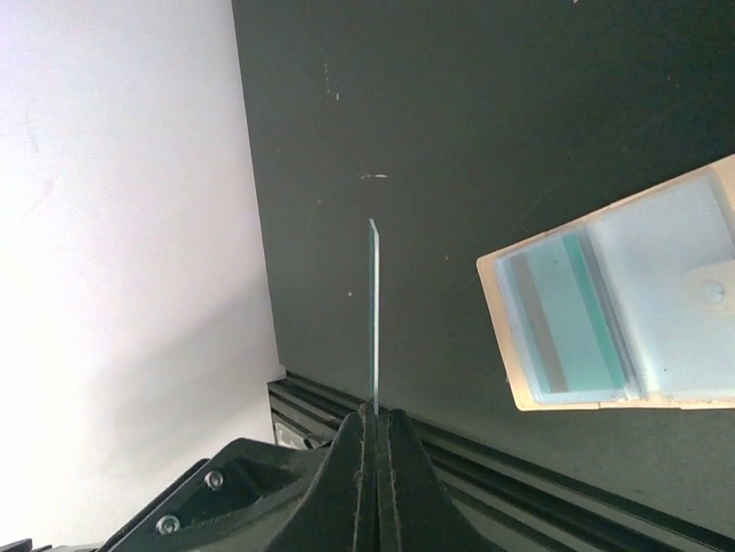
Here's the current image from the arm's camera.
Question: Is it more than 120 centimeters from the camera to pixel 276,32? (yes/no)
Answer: No

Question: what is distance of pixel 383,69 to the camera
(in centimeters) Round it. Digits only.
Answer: 38

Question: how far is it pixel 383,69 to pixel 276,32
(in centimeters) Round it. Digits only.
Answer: 25

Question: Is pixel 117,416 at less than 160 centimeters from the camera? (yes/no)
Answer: Yes

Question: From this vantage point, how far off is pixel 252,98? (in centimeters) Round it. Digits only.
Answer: 65

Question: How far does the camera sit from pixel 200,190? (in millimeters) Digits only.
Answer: 702

